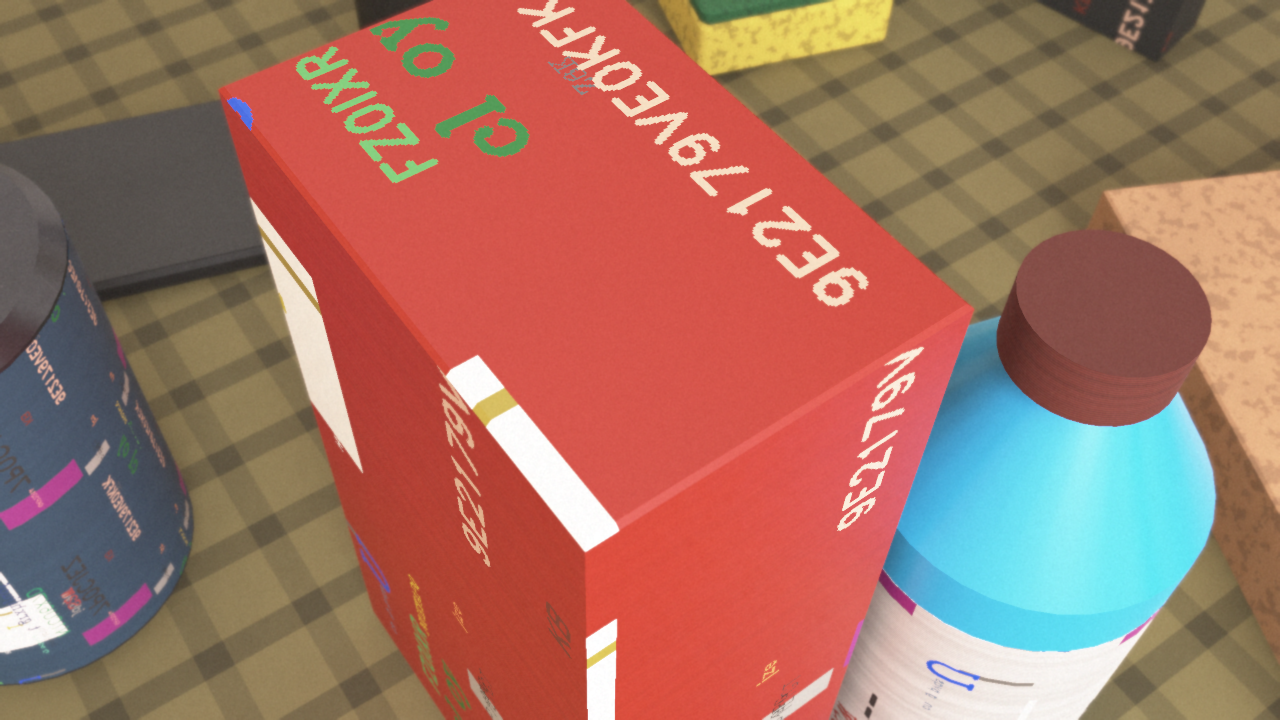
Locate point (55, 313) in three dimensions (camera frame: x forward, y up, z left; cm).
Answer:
(25.1, 0.9, 11.2)

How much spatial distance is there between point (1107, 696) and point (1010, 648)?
10.4cm

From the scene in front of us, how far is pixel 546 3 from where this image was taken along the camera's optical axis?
0.207 meters

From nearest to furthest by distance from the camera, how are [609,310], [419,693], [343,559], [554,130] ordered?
[609,310], [554,130], [419,693], [343,559]

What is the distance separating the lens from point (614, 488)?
0.503 feet

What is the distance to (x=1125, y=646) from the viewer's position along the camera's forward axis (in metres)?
0.243

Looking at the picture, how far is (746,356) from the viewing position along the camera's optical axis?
166 mm

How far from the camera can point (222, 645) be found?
32.3cm

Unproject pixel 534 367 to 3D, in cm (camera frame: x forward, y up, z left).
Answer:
(16.4, -0.1, 1.3)

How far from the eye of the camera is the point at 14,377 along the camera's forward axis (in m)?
0.245

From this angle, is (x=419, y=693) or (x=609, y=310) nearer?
(x=609, y=310)

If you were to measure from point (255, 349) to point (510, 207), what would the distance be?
0.219 metres

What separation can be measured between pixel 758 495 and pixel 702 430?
0.65 inches

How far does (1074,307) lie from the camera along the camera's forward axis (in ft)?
0.669

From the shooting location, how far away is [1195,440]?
23.0cm

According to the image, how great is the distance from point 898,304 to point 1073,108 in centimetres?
31.1

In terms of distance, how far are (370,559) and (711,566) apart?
0.134 m

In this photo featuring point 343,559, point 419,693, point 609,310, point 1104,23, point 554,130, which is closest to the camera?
point 609,310

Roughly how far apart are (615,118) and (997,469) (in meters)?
0.086

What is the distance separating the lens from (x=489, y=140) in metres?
0.188

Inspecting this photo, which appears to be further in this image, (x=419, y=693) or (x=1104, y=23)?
(x=1104, y=23)

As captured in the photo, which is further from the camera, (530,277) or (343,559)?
(343,559)

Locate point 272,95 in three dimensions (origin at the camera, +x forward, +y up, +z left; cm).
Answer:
(19.3, 3.9, 5.4)
